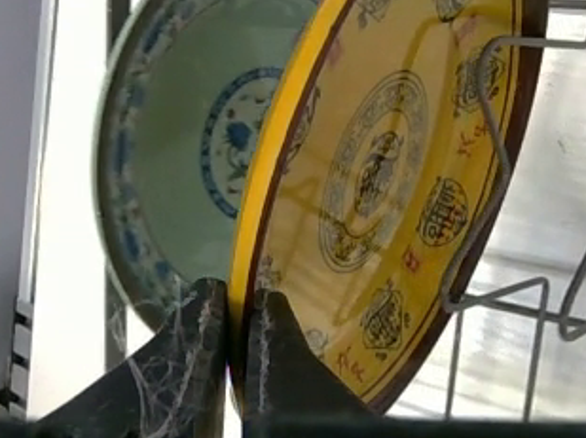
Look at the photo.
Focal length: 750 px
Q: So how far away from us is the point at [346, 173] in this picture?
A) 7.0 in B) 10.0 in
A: A
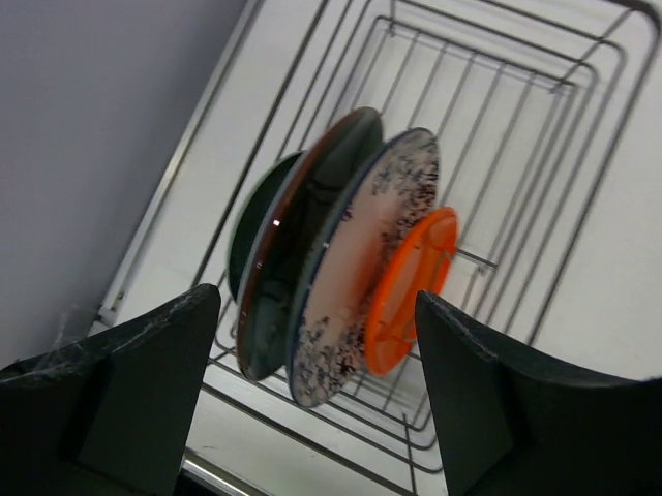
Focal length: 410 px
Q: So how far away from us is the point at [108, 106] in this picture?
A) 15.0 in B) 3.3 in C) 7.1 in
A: A
